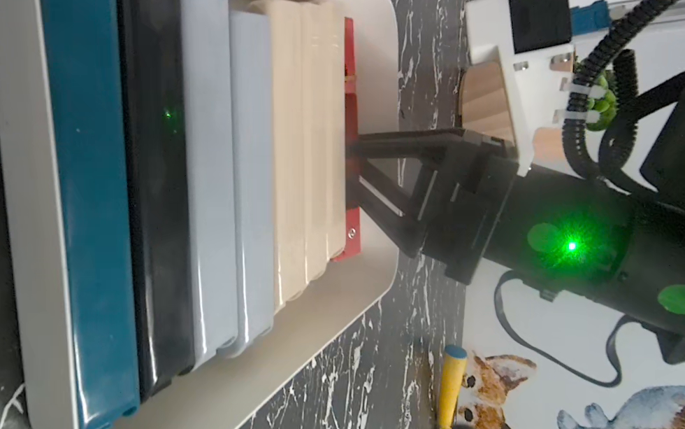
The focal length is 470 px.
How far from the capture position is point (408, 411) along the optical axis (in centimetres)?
55.1

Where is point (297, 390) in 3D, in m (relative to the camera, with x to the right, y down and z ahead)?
(-0.033, 0.109, 0.320)

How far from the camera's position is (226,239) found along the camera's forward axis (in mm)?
180

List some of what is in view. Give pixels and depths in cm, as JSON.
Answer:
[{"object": "storage box", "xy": [9, 139], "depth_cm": 11.7}]

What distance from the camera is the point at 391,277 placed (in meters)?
0.346

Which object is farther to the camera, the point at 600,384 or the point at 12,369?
the point at 600,384

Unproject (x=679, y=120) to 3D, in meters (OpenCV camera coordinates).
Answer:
(0.136, -0.039, 0.243)

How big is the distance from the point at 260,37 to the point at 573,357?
71.3cm

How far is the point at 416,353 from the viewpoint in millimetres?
566

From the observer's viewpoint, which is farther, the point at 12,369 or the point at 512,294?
the point at 512,294

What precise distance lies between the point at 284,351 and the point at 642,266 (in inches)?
6.61

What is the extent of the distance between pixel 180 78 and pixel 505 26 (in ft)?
0.580

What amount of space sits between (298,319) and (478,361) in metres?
0.593

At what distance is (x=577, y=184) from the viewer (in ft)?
0.891

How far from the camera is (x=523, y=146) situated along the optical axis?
0.920 ft

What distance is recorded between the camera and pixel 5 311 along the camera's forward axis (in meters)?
0.132

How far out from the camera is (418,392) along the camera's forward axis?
0.581 metres

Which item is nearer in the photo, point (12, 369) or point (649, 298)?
point (12, 369)
